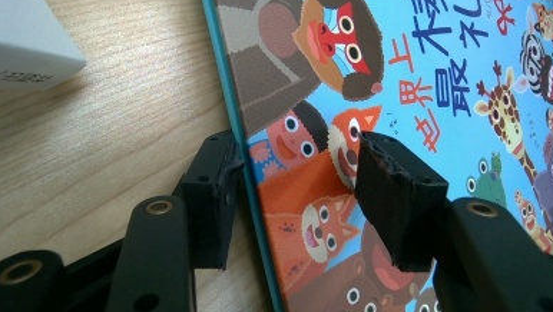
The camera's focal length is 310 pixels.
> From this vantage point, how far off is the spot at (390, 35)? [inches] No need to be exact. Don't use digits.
Five inches.
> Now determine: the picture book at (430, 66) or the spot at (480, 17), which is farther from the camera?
The spot at (480, 17).
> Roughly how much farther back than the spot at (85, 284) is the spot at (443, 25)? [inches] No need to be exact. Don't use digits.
Three inches.
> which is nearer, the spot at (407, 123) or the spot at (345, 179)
The spot at (345, 179).
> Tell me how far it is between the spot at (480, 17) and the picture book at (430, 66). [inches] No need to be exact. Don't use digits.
Two inches.
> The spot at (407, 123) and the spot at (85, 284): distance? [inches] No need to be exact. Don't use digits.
Five inches.
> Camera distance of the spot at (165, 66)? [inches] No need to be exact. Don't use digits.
Four inches.
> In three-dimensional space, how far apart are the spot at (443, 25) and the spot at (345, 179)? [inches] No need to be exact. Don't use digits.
Four inches.
